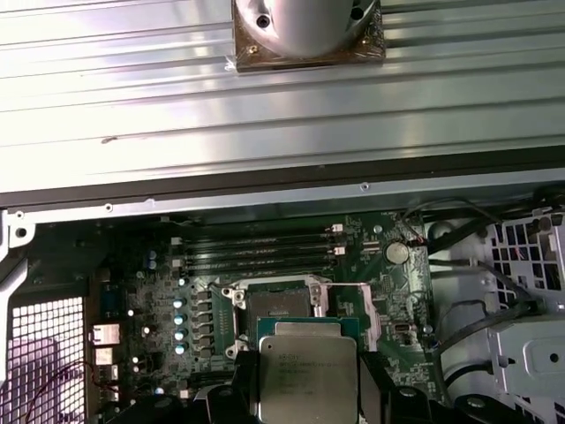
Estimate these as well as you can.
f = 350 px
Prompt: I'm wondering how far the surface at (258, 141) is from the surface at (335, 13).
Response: They're about 13.9 centimetres apart.

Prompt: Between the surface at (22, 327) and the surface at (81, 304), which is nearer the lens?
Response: The surface at (22, 327).

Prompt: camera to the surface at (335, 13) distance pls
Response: It's roughly 31.9 centimetres from the lens.

